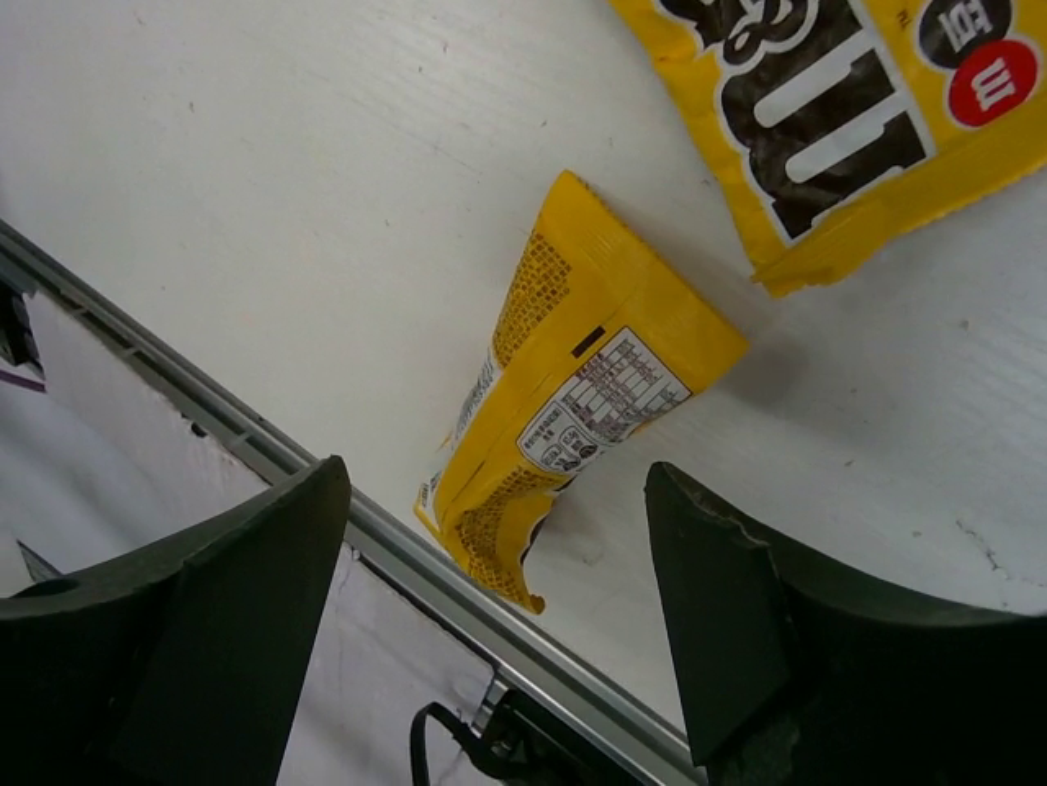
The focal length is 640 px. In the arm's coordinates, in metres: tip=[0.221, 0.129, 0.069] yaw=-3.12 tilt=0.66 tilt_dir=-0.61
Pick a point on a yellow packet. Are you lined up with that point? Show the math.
Yellow packet: at (606, 339)
Going straight down, the gripper lands at: (550, 427)
Gap right in the picture ≈ 0.009 m
Gap up in the picture ≈ 0.023 m
Picture right, in the arm's axes = (cos(yaw), sin(yaw)) = (cos(-3.12), sin(-3.12)) = (-1.000, -0.022)
Picture up, in the arm's axes = (-sin(yaw), cos(yaw)) = (0.022, -1.000)
Move = gap right × picture right + gap up × picture up = 0.009 × (-1.000, -0.022) + 0.023 × (0.022, -1.000) = (-0.008, -0.023) m
New position = tip + move = (0.221, 0.129) + (-0.008, -0.023) = (0.213, 0.106) m
Distance to move = √((-0.008)² + (-0.023)²) = 0.024 m
Lined up (within 0.02 m)? 0.024 ≥ 0.02, so no
